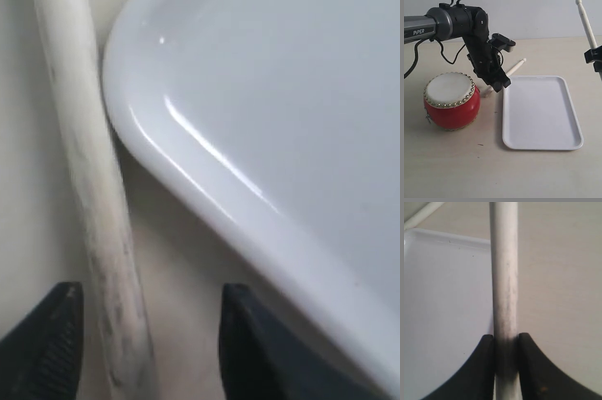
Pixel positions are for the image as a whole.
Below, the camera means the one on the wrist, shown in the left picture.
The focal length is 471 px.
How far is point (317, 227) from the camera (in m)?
0.143
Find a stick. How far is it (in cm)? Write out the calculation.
Position in the image: (99, 203)
Endpoints: (79, 207), (126, 198)
Span in pixels = √((126 - 79)² + (207 - 198)²) = 48 px
Actual span ≈ 1.3 cm
Depth = focal length · actual span / span in pixels = 471 · 1.3 / 48 = 12.8 cm
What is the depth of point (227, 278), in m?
0.143
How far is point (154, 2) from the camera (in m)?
0.129
